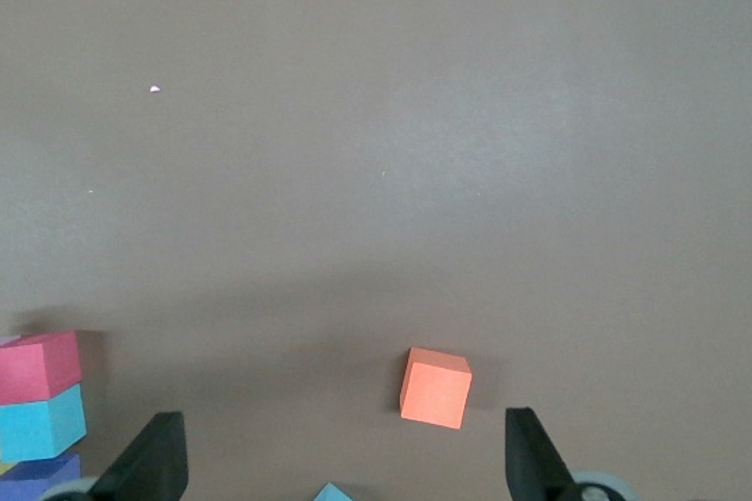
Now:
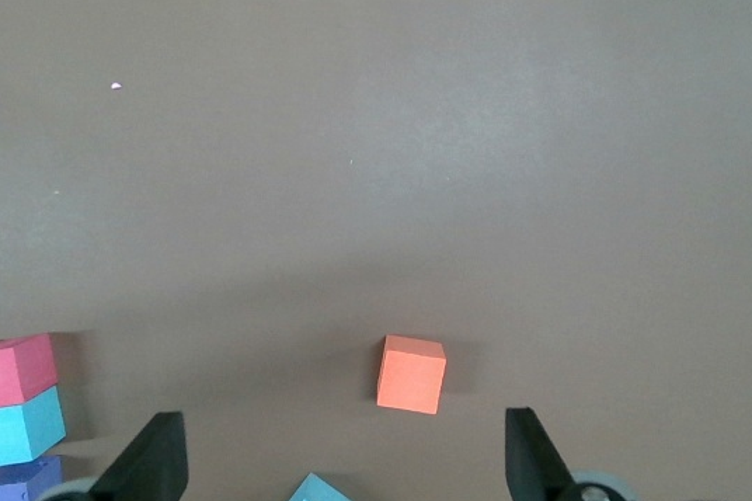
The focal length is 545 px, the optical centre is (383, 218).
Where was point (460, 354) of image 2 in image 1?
[485, 369]
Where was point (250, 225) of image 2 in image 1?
[280, 231]
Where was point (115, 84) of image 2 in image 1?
[154, 88]
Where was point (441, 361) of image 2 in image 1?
[466, 375]
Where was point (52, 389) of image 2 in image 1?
[76, 386]
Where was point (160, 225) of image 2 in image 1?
[191, 228]
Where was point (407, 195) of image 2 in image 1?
[438, 209]
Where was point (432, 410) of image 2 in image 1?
[456, 425]
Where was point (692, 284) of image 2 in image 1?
[719, 309]
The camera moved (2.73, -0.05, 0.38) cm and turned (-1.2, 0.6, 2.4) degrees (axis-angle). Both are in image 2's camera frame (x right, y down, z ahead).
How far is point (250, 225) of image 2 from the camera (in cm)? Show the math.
In image 1: (280, 231)
Lens distortion: small
Corrected for the turn = (280, 231) rotated by (1.2, -0.6, -2.4) degrees = (275, 224)
Parallax in x = 275 − 250 = 25 px
Pixels from centre = 275 − 383 = -108 px
Depth = (focal length × move right − pixels from centre × move ahead) / parallax = (545 × 2.73 − (-108) × 0.38) / 25 = (1487.85 − (-41.04)) / 25 = 1528.89 / 25 = 61.2 cm
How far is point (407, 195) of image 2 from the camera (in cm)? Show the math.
In image 1: (438, 209)
Lens distortion: small
Corrected for the turn = (438, 209) rotated by (1.2, -0.6, -2.4) degrees = (432, 195)
Parallax in x = 432 − 407 = 25 px
Pixels from centre = 432 − 383 = 49 px
Depth = (focal length × move right − pixels from centre × move ahead) / parallax = (545 × 2.73 − 49 × 0.38) / 25 = (1487.85 − 18.62) / 25 = 1469.23 / 25 = 58.8 cm
